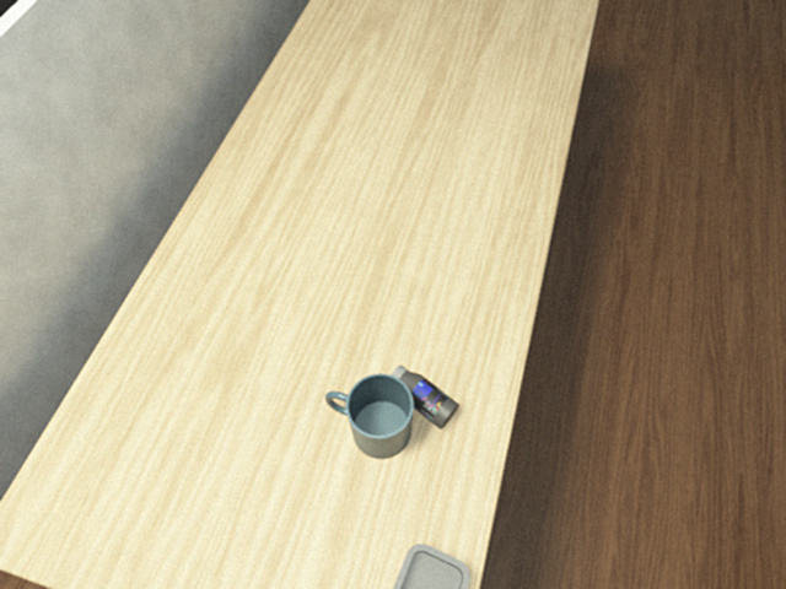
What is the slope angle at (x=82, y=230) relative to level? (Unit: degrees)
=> 90
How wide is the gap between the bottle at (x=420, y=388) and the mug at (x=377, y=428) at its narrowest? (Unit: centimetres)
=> 0.5
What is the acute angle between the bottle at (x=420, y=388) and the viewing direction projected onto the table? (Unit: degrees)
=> 48
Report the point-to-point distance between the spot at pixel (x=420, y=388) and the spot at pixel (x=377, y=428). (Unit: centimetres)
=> 8.3
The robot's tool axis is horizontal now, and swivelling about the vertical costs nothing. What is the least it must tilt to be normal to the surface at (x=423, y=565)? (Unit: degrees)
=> 90
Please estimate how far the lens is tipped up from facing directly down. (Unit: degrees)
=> 30
